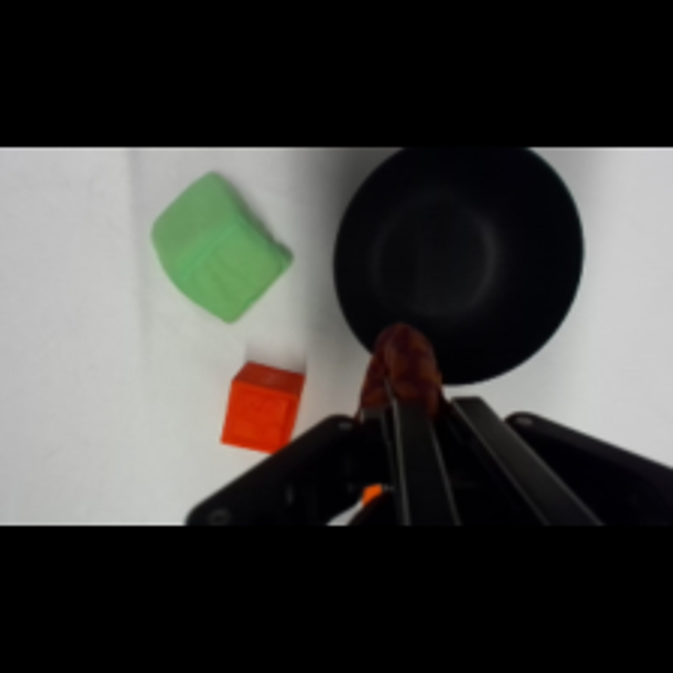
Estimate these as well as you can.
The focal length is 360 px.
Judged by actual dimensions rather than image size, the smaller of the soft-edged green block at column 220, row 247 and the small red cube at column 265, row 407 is the small red cube.
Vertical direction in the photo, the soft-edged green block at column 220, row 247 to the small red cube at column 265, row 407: down.
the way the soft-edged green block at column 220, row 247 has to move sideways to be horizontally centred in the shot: right.
